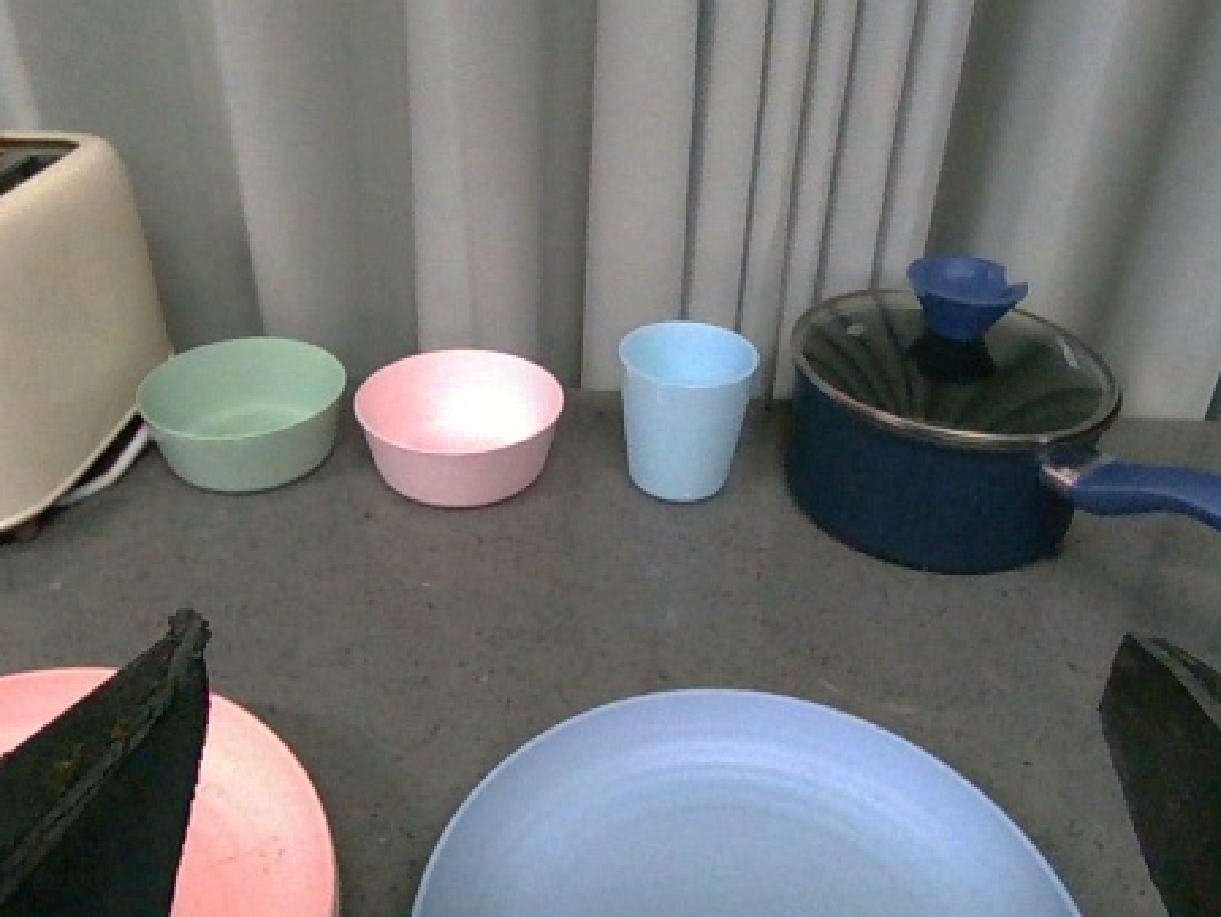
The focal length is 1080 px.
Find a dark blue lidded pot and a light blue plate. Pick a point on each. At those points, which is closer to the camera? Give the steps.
Dark blue lidded pot: at (945, 432), depth ≈ 50.8 cm
Light blue plate: at (750, 883), depth ≈ 39.0 cm
Depths: 39.0 < 50.8
Closer to the camera: light blue plate
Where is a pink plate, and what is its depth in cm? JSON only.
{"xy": [264, 828], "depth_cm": 38.4}
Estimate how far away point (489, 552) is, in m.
0.56
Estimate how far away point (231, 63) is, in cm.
60.8
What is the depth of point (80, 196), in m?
0.58
